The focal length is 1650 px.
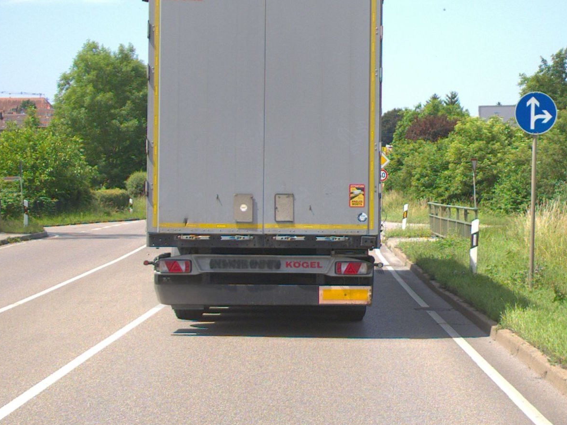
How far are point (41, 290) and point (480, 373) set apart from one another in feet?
41.3

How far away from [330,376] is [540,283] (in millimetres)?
9568

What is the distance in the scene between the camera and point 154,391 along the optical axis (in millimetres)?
12976

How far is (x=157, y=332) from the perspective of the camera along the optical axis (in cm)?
1834

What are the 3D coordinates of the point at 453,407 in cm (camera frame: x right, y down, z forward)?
(125, 142, 1205)

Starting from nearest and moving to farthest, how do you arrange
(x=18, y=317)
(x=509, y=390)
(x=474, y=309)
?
(x=509, y=390), (x=18, y=317), (x=474, y=309)

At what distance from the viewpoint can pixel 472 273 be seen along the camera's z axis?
2684cm

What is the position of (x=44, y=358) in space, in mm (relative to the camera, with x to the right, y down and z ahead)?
(-2216, 1349, 15335)

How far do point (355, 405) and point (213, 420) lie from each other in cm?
127

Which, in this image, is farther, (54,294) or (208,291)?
(54,294)

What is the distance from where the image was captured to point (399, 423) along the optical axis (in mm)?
11200

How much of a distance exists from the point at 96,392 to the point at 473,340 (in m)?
6.02

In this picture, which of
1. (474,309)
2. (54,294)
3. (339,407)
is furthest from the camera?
(54,294)

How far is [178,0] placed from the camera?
17.3 meters

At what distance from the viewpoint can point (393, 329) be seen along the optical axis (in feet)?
62.5

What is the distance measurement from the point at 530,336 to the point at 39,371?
5214mm

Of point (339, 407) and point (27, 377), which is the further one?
point (27, 377)

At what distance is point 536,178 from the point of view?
7936cm

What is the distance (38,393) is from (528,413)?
376 cm

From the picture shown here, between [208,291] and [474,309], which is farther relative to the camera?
[474,309]

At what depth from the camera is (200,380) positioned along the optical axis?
13.8 meters

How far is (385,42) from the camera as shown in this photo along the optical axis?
16989 mm

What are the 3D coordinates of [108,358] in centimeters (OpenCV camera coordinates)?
(-162, 135, 1533)
